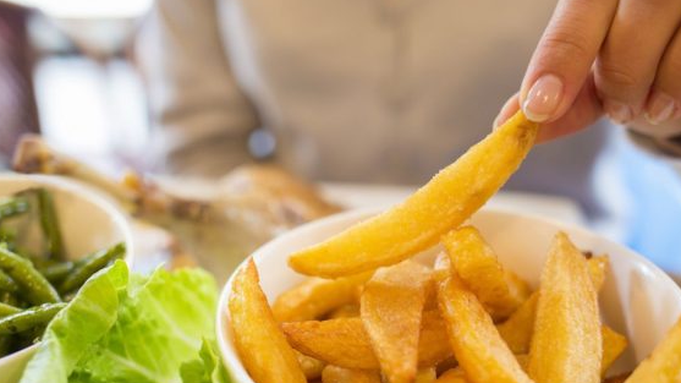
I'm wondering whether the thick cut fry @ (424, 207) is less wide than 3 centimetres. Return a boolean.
true
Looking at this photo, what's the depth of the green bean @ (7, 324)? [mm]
315 millimetres
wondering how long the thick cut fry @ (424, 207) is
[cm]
7.4 centimetres
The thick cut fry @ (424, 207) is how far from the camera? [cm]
29.4 centimetres
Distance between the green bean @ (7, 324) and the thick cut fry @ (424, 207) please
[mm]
126 millimetres
